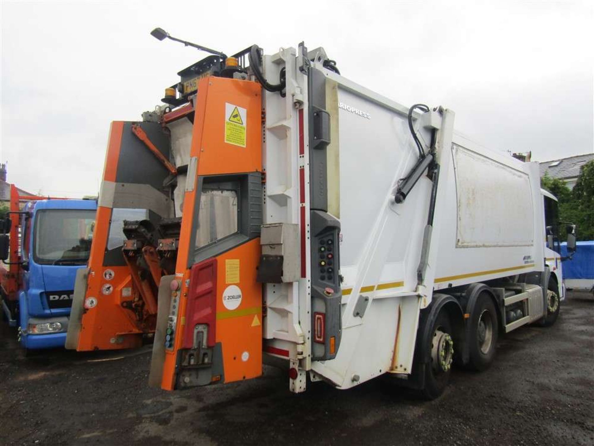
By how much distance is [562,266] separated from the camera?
382 inches

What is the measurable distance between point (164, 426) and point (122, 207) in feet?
7.07

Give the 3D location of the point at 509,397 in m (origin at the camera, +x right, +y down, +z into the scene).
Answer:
(2.24, 1.84, 4.30)

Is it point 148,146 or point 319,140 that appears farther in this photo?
point 148,146

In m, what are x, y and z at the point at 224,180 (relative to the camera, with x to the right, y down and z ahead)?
(-0.53, -0.31, 2.98)

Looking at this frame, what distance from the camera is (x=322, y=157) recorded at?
3.06 meters

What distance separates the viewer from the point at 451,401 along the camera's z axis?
4172 millimetres

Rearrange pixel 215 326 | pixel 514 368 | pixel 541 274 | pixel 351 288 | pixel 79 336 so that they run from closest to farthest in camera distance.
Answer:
pixel 215 326
pixel 351 288
pixel 79 336
pixel 514 368
pixel 541 274

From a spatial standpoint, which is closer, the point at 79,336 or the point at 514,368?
the point at 79,336

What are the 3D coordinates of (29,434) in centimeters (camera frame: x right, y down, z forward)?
(-237, 188, 361)

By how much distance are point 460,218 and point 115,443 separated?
165 inches

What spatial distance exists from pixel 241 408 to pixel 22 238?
4923mm

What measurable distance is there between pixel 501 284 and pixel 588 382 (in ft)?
6.40

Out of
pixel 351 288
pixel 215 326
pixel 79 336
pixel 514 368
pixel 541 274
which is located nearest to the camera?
pixel 215 326

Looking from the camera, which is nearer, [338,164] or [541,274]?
[338,164]

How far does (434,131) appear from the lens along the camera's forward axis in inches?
171

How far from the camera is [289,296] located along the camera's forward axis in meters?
2.95

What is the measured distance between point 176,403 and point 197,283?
6.95 ft

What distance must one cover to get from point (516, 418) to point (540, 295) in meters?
3.91

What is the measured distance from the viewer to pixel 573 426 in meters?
3.62

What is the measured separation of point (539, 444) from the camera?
3322 mm

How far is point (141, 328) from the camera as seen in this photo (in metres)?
4.34

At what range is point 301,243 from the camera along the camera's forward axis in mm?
2949
